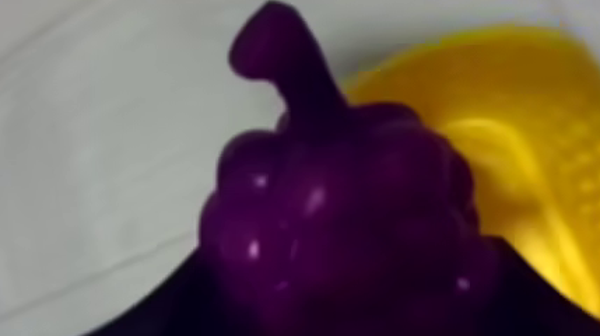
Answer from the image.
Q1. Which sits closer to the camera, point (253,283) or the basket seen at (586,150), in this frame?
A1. point (253,283)

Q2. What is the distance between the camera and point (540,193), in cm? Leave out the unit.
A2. 30.3

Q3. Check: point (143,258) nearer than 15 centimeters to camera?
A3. No

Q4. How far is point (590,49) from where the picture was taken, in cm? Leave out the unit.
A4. 30.2

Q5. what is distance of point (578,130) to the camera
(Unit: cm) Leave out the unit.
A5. 24.9

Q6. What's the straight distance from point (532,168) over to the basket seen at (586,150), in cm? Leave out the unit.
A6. 5.6

